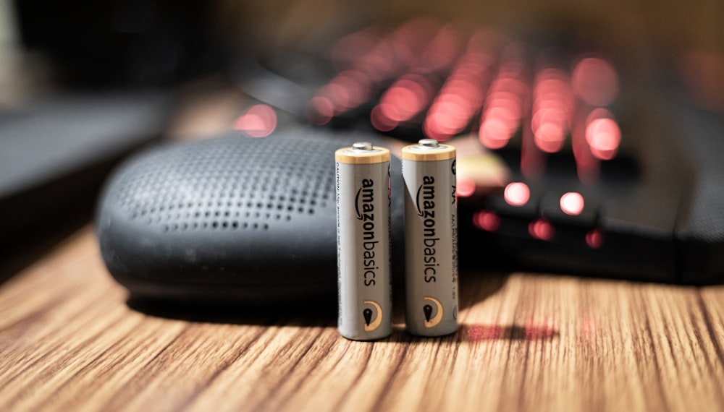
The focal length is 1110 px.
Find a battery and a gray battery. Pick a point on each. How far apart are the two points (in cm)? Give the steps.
Battery: pixel (431, 238), depth ≈ 28.4 cm
Gray battery: pixel (363, 242), depth ≈ 28.0 cm
Gap in the image plane ≈ 1.7 cm
Depth gap = 28.4 - 28.0 = 0.4 cm
Straight-line distance = sqrt(gap in the image plane^2 + depth gap^2) = sqrt(1.7^2 + 0.4^2) = 1.7 cm
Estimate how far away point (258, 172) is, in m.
0.307
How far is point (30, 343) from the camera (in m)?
0.287
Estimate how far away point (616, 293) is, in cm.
31.1
